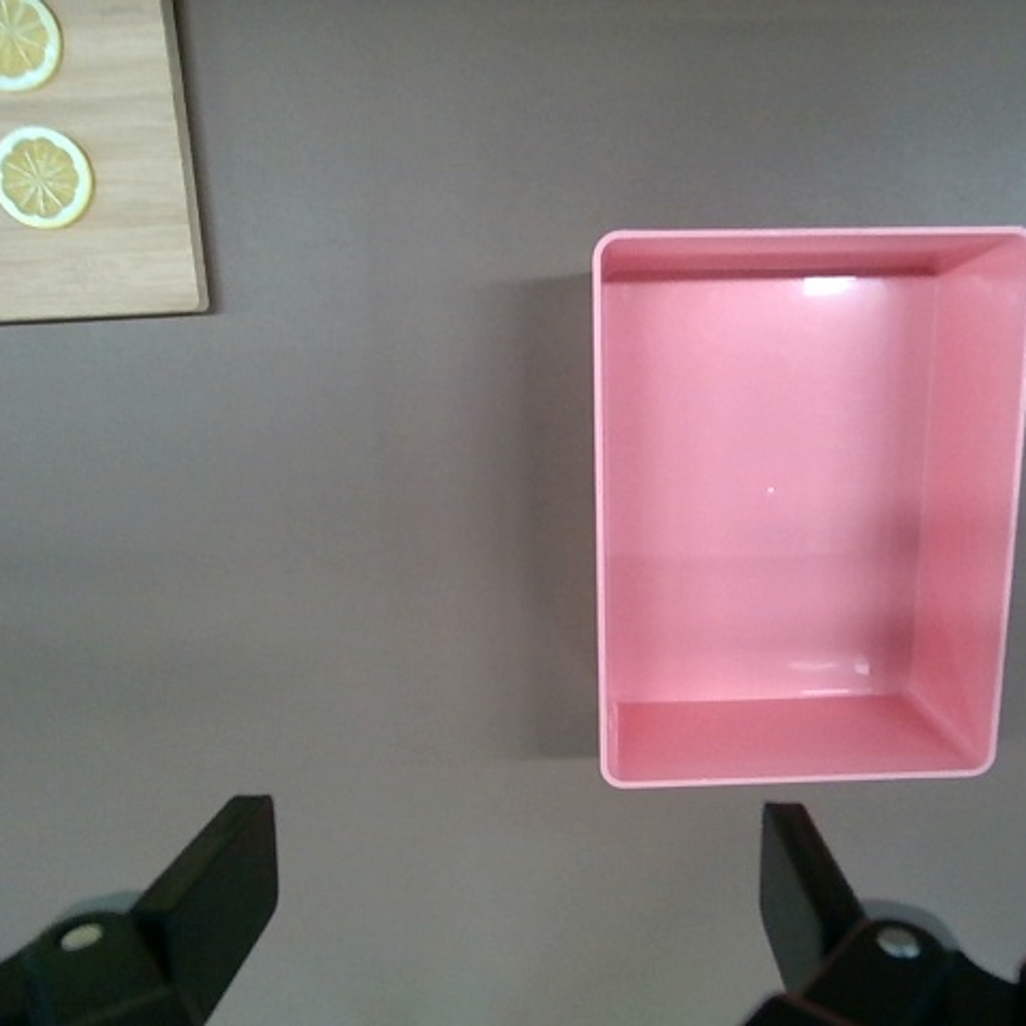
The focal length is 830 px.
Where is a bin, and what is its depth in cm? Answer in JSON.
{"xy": [811, 238], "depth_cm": 44.9}
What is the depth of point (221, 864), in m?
0.127
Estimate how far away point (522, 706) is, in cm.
59.3
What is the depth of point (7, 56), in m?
0.486
